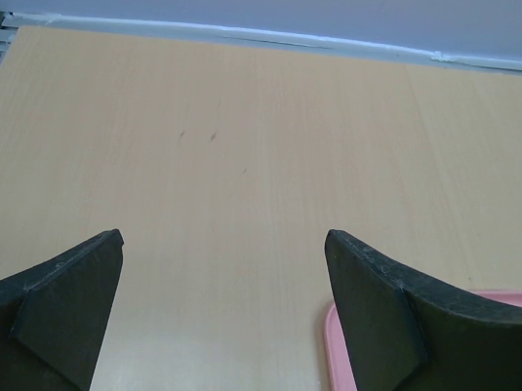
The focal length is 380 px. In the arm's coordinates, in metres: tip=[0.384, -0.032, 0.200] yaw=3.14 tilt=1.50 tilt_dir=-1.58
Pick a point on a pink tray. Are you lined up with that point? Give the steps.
Pink tray: pixel (341, 375)
Spot straight below the gripper: (209, 347)
Offset right in the image ≈ 0.102 m
Offset up in the image ≈ -0.020 m
Image right, in the arm's axes = (cos(yaw), sin(yaw)) = (cos(3.14), sin(3.14)) = (-1.000, 0.002)
Image up, in the arm's axes = (-sin(yaw), cos(yaw)) = (-0.002, -1.000)
Move = offset right × image right + offset up × image up = 0.102 × (-1.000, 0.002) + (-0.020) × (-0.002, -1.000) = (-0.102, 0.020) m
Goal = tip + move = (0.384, -0.032) + (-0.102, 0.020) = (0.282, -0.012) m
Length of the move = √((-0.102)² + 0.020²) = 0.104 m
Lined up (within 0.02 m)? 0.104 ≥ 0.02, so no
